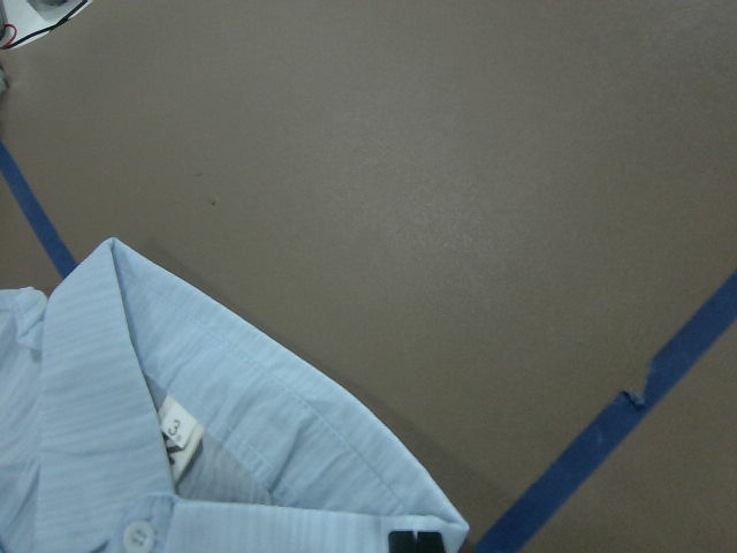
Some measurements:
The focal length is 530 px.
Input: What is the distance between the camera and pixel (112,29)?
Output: Somewhere near 341 millimeters.
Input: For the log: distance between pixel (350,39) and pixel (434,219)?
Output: Approximately 121 millimeters.
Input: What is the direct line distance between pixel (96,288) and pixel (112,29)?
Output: ~202 millimeters
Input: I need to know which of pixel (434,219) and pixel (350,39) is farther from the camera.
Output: My answer is pixel (350,39).
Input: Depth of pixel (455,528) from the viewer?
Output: Looks like 158 millimeters.
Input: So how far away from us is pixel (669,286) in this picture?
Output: 180 millimeters or so.
